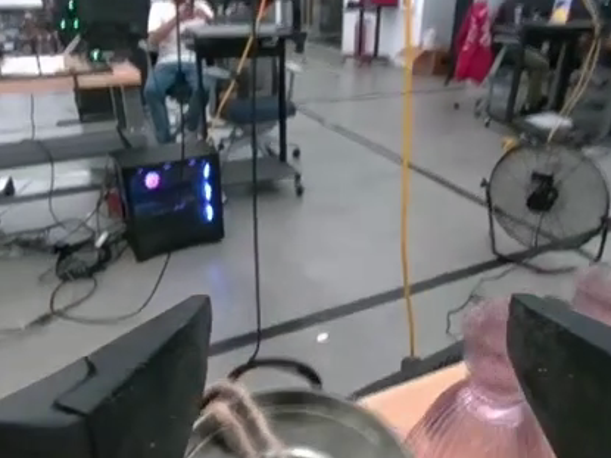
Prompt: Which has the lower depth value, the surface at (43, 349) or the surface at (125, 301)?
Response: The surface at (43, 349)

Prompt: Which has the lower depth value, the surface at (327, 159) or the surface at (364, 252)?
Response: The surface at (364, 252)

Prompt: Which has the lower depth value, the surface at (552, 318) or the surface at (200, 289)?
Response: The surface at (552, 318)

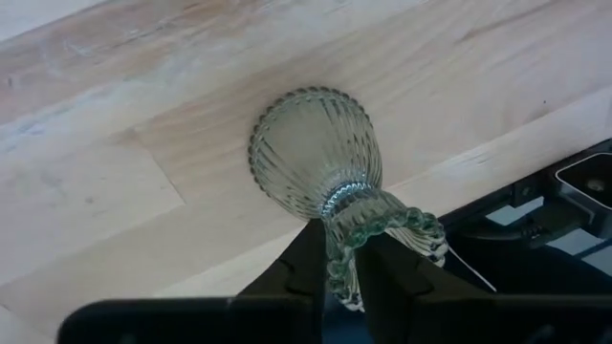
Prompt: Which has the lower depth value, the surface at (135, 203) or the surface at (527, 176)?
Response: The surface at (135, 203)

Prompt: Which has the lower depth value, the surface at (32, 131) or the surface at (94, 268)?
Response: The surface at (32, 131)

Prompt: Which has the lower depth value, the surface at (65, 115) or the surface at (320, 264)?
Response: The surface at (320, 264)

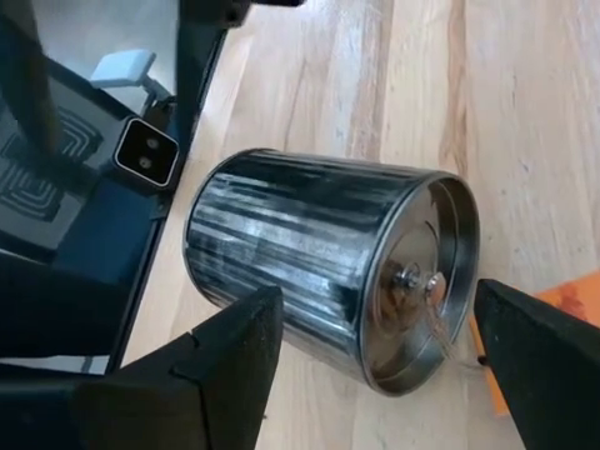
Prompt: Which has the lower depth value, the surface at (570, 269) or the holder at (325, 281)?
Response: The holder at (325, 281)

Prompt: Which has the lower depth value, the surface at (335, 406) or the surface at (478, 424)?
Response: The surface at (478, 424)

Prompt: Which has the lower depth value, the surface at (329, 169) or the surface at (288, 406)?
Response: The surface at (329, 169)

